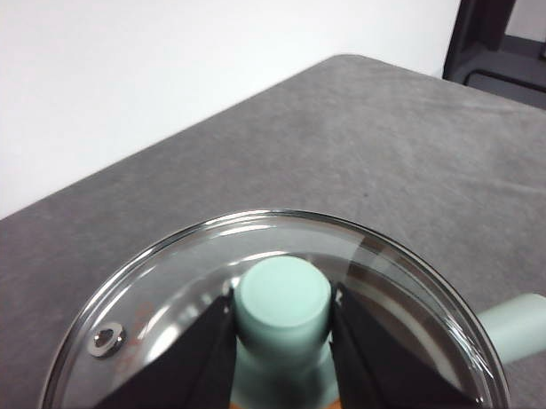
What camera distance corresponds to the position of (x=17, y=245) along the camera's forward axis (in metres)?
0.43

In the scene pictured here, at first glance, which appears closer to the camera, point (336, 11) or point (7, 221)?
point (7, 221)

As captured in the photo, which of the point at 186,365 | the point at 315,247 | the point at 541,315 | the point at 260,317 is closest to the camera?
the point at 186,365

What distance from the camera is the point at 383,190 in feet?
1.63

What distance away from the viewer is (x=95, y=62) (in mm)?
462

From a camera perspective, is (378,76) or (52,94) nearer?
(52,94)

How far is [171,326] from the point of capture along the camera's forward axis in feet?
0.58

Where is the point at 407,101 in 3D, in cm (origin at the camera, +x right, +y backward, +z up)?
(22.5, -66.8, 17.2)

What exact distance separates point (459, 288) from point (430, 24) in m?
0.96

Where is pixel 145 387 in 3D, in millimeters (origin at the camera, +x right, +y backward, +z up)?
(-23, -74, -33)

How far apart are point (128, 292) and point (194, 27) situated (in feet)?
1.52

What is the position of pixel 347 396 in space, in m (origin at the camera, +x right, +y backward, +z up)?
(0.018, -0.095, -0.045)

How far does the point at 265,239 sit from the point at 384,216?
0.29 metres

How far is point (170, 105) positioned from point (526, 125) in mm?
532

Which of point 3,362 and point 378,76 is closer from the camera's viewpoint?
point 3,362

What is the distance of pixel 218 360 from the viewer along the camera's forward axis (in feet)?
0.30

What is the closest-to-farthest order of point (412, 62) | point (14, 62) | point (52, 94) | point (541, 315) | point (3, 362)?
point (541, 315)
point (3, 362)
point (14, 62)
point (52, 94)
point (412, 62)

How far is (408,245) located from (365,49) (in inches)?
24.62

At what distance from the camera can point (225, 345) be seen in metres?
0.10

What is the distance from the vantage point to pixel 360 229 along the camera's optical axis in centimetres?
19.8

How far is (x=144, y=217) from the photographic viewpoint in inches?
18.18

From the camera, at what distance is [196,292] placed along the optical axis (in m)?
0.19

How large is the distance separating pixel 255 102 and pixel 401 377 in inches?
24.99
